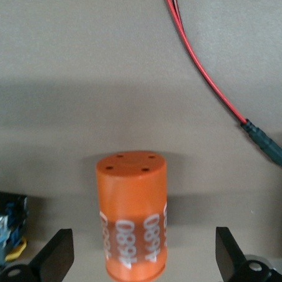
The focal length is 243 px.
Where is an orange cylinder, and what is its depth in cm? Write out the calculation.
Location: (132, 222)
Opposite edges: (100, 219), (166, 218)
Span in pixels = √((166 - 100)² + (219 - 218)²) = 66 px
Real span ≈ 4.2 cm
Depth = focal length × real span / span in pixels = 243 × 4.2 / 66 = 15.5 cm
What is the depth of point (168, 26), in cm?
15.2
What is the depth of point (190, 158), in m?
0.180
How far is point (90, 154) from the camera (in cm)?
17.5
